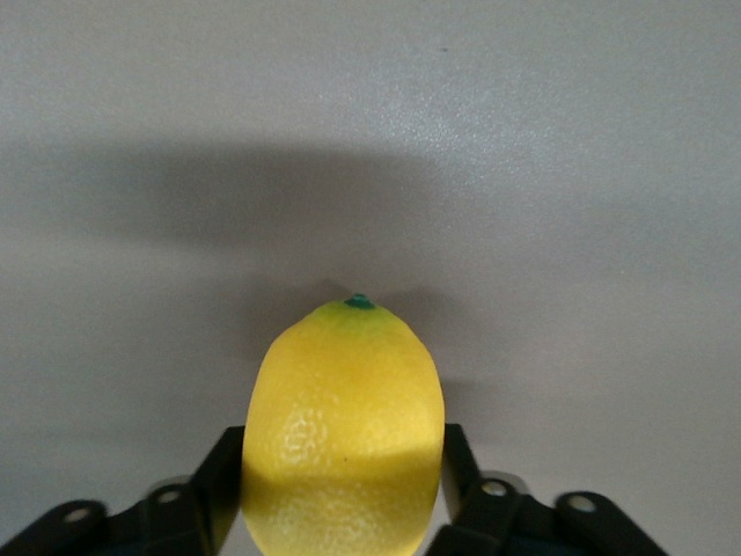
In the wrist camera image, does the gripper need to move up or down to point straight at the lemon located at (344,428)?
up
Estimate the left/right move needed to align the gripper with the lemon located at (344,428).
right by 0.3 cm
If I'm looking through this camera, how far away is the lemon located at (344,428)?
approximately 11.9 cm
